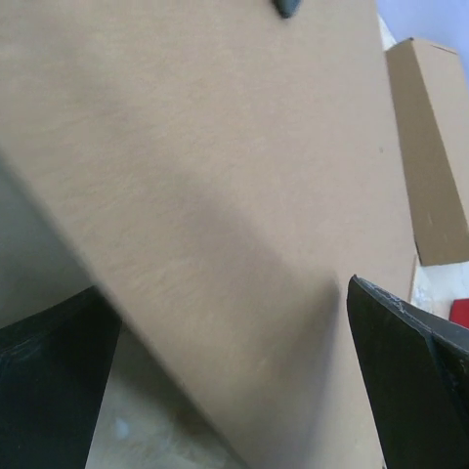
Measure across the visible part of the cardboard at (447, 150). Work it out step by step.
Actual size ≈ 26.6 cm
Edge pixels: (431, 43), (465, 260)
Size in the image = √((465 − 431)² + (260 − 43)²) = 220 px
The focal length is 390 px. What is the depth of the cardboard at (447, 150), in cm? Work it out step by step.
Distance from the camera = focal length × actual size / size in the image = 390 × 26.6 / 220 = 47.2 cm
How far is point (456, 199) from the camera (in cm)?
42.9
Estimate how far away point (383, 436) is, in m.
0.11
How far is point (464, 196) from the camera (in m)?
0.44
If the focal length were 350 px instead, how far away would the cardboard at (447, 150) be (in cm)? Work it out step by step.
Distance from the camera = focal length × actual size / size in the image = 350 × 26.6 / 220 = 42.3 cm
